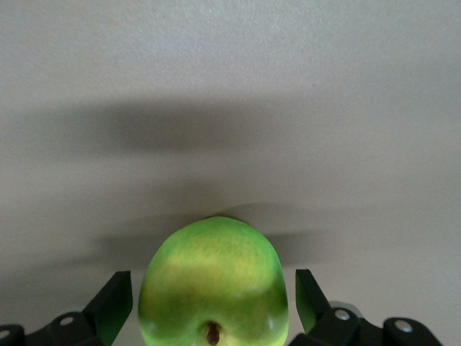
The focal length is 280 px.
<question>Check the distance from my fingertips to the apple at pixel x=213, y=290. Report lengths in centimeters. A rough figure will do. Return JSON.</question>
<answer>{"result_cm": 4}</answer>
